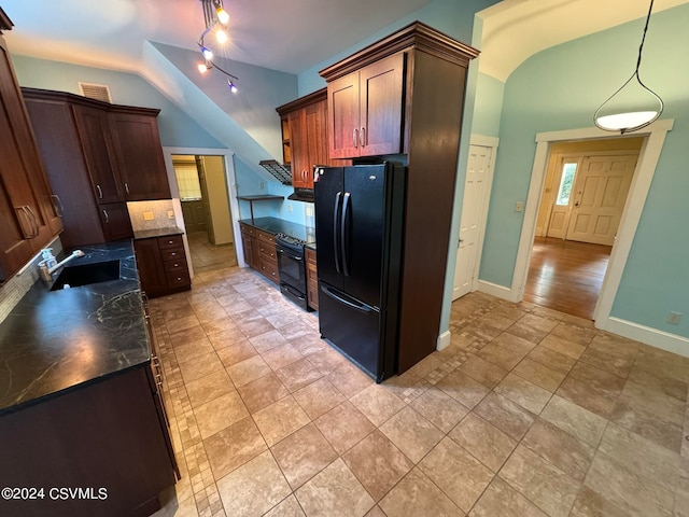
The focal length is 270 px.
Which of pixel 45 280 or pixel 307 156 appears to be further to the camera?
pixel 307 156

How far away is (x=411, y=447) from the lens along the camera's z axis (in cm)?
178

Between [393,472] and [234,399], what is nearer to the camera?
[393,472]

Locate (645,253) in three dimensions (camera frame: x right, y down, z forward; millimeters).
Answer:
(2998, -48, 2668)

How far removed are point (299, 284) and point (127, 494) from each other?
2.38 metres

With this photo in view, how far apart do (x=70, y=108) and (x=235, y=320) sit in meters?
2.94

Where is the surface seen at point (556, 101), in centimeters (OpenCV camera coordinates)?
(235, -174, 298)

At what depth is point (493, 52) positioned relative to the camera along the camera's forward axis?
2.73 m

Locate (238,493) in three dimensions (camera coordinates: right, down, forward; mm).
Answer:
(-604, 1339, 1524)

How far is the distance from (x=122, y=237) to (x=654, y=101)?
19.6ft

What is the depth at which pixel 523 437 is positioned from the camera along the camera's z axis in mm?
1830

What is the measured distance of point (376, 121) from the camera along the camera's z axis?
6.60ft

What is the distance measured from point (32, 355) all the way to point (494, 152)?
4.49m

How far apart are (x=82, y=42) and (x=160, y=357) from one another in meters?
3.37

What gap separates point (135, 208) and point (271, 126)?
237 cm

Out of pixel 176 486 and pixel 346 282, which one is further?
pixel 346 282

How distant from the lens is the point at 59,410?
1081 millimetres

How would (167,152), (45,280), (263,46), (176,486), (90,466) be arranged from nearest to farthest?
(90,466)
(176,486)
(45,280)
(263,46)
(167,152)

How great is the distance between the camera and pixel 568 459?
66.5 inches

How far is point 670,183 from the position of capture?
246 centimetres

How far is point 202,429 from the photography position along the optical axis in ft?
6.30

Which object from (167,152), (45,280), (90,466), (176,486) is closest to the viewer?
(90,466)

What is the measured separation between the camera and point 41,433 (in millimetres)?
1063
